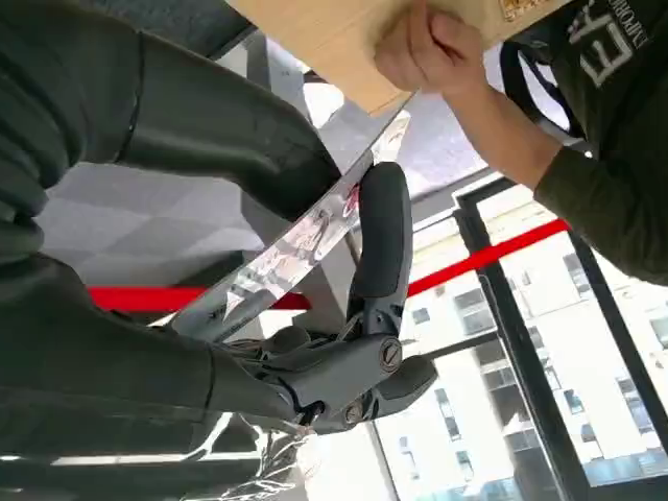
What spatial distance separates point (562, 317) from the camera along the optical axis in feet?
9.90

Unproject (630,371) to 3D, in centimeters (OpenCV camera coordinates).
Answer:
(190.4, 77.4, 278.0)

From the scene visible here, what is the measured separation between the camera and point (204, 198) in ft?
7.74

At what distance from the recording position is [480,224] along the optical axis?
3.31 m

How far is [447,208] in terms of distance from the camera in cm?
335.8

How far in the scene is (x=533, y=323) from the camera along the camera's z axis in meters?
3.12

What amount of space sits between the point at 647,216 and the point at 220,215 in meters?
2.28

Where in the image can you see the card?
(296,249)

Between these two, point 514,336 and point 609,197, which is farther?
point 514,336

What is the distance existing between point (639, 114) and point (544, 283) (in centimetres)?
262.8

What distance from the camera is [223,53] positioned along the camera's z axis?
136.6cm

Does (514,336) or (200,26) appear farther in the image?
(514,336)

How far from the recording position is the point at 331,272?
49.03 inches

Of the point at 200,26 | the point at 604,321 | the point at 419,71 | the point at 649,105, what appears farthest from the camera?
the point at 604,321

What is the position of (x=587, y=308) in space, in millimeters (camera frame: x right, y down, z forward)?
(1699, 389, 2937)

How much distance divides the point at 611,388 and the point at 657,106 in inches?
110.21

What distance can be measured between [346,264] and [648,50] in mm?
896

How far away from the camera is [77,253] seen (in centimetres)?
254.1
